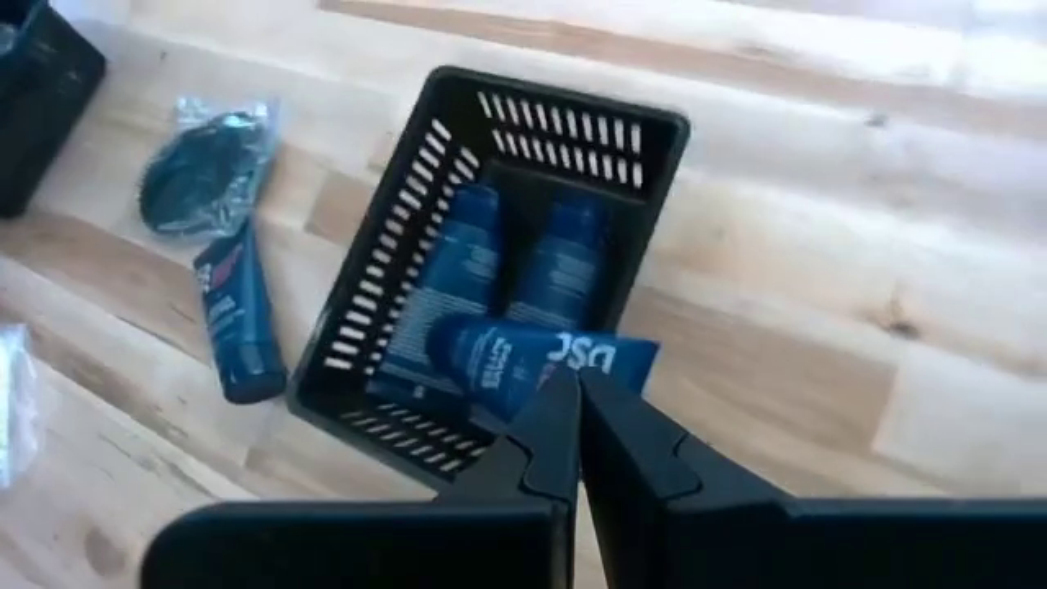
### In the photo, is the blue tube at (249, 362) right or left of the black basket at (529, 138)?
Left

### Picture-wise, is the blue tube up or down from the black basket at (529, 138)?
Down

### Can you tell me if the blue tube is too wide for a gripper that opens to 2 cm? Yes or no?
Yes

